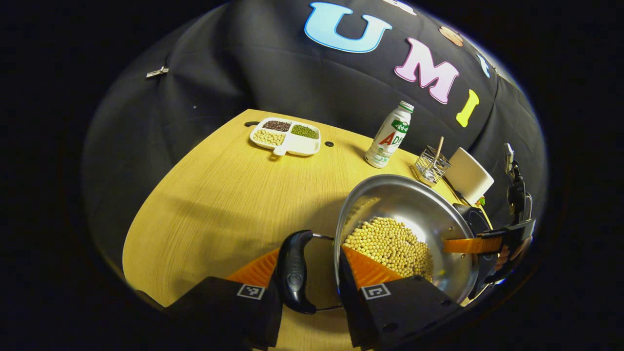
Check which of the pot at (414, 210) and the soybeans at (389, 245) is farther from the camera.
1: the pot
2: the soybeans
1
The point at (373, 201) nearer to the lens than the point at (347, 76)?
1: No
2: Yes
2
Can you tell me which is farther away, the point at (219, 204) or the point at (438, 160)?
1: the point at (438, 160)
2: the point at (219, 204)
1
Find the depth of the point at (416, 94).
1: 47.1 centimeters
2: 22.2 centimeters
1
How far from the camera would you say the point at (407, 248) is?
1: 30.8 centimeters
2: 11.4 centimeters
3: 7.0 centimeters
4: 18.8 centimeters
4
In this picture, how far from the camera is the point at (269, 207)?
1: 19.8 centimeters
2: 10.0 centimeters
1
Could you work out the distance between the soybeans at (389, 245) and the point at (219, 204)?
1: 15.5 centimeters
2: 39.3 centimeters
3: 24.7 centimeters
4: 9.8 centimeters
3
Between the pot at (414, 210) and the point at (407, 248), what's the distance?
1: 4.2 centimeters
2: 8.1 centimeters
2
